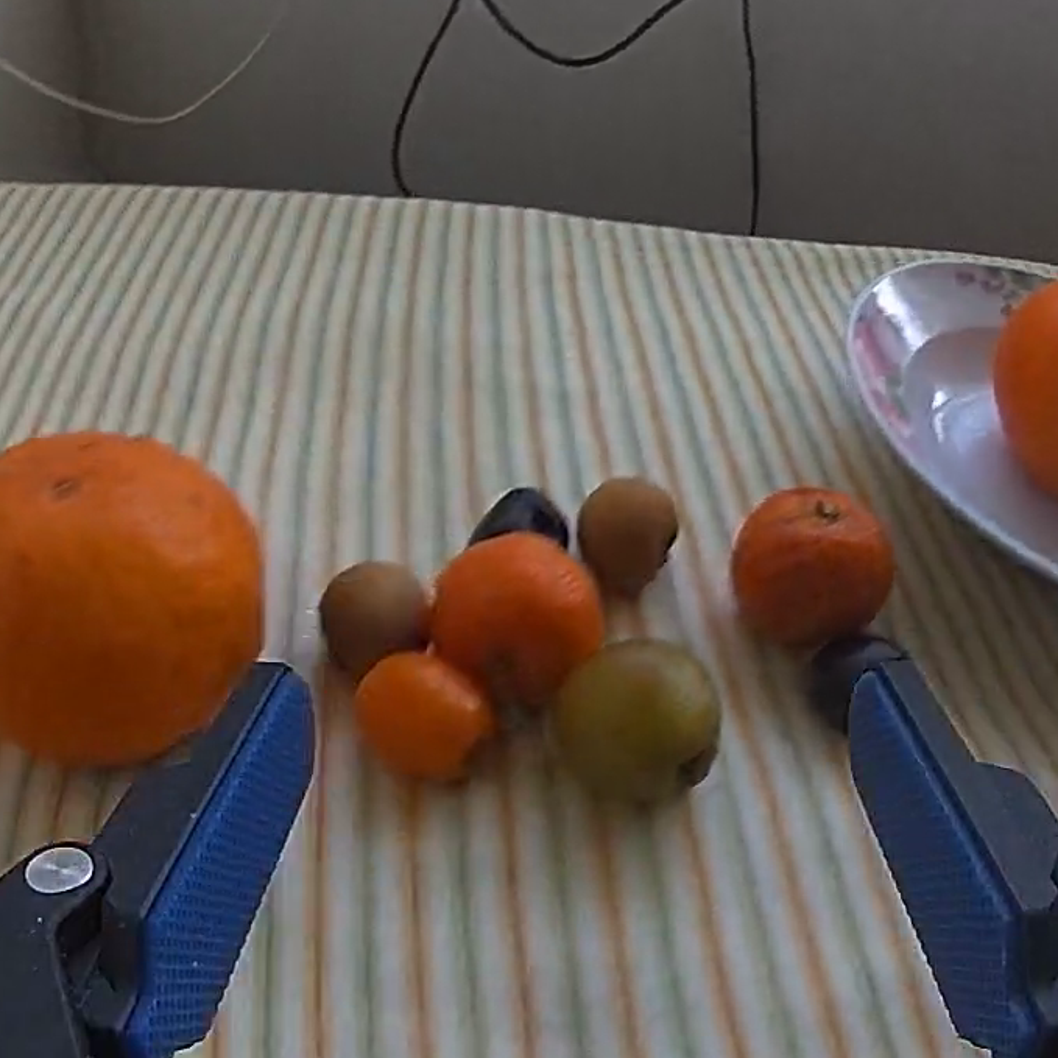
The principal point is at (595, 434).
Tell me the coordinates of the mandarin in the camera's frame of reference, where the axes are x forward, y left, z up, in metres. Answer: [0.214, -0.052, -0.031]
